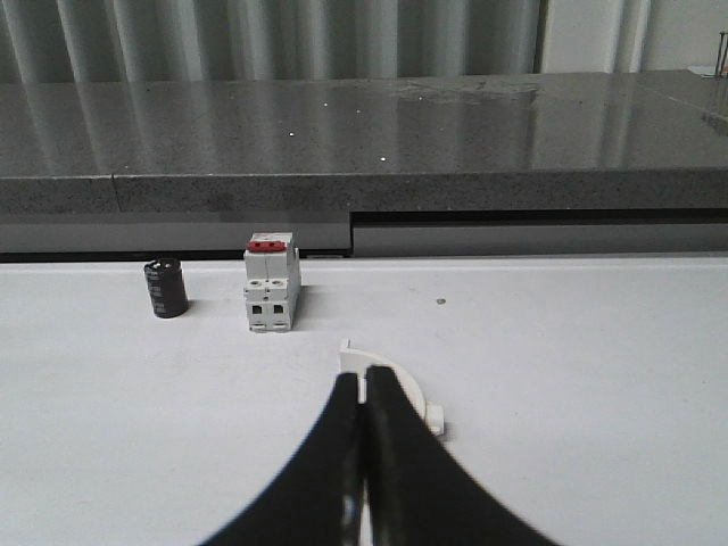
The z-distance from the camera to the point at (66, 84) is 101.2 cm.
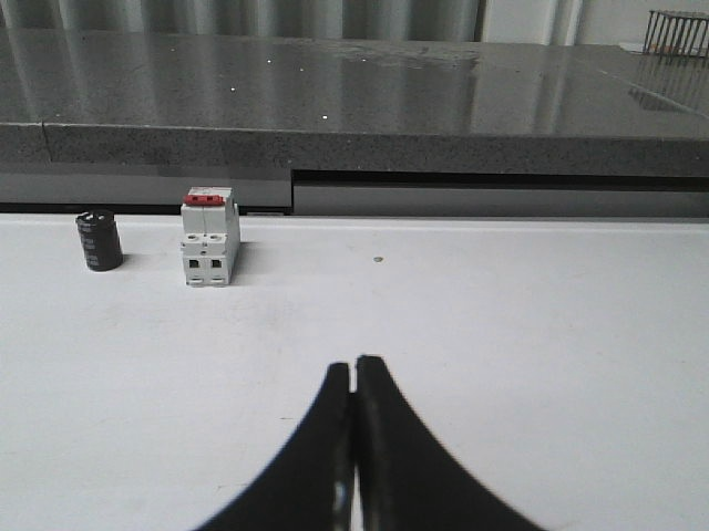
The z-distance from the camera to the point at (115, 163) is 53.1 cm.
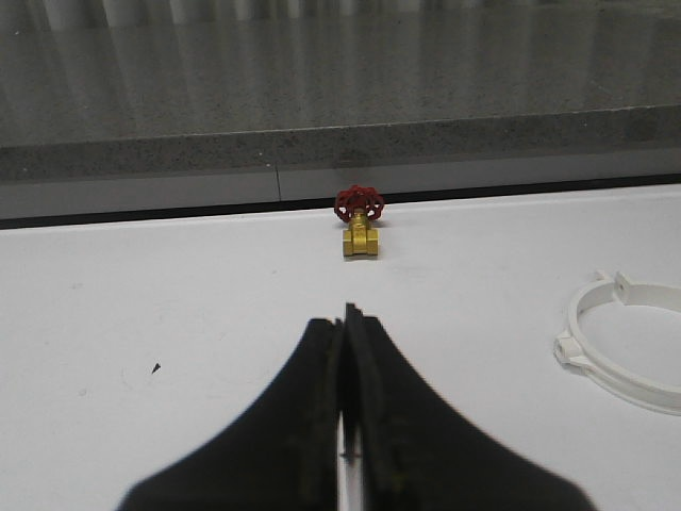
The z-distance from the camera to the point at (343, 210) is 55.3 cm.
